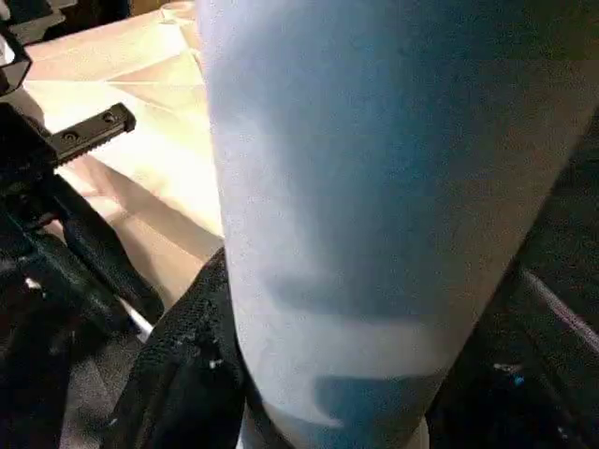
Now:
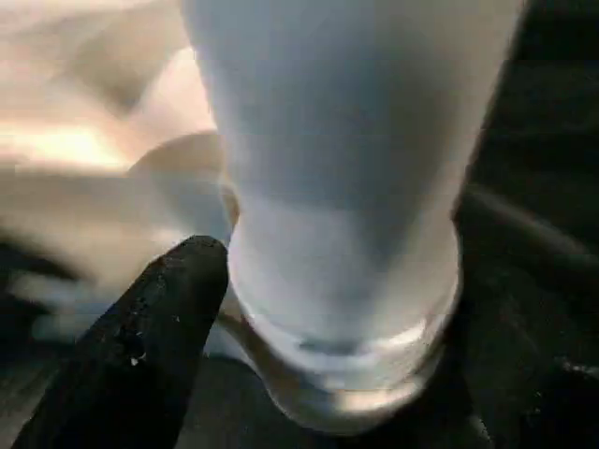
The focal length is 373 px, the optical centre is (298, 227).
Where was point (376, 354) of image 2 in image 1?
out of view
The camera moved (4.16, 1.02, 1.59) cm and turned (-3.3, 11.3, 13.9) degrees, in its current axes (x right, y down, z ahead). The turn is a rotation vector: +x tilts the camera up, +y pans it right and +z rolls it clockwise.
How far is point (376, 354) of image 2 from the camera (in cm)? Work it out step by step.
In image 1: out of view, so can't triangulate
Depth ≈ 8.7 cm
